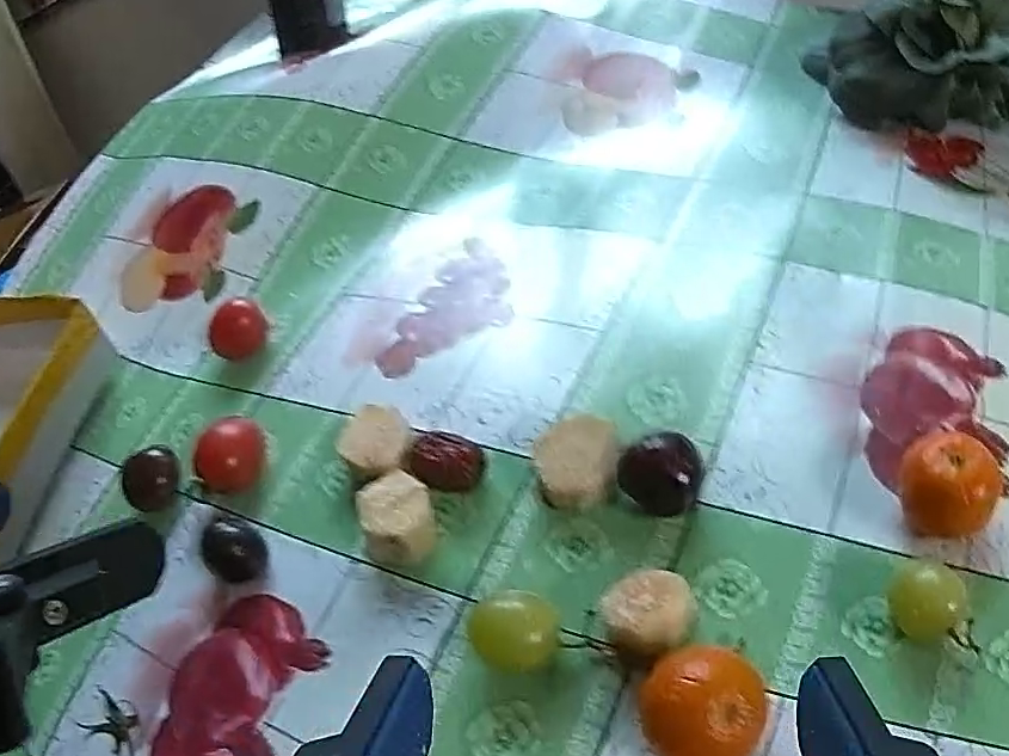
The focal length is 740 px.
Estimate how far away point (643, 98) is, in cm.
40.9
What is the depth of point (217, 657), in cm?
23.9
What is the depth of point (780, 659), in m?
0.218
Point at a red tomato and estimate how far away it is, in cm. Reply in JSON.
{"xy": [227, 459], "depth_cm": 26.4}
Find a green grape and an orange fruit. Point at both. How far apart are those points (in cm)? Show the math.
Green grape: at (512, 626), depth: about 21.2 cm
Orange fruit: at (699, 701), depth: about 18.5 cm
Offset in the image plane: about 5.3 cm
Depth offset = 21.2 - 18.5 = 2.7 cm
Straight-line distance = sqrt(offset in the image plane^2 + depth offset^2) = sqrt(5.3^2 + 2.7^2) = 5.9 cm
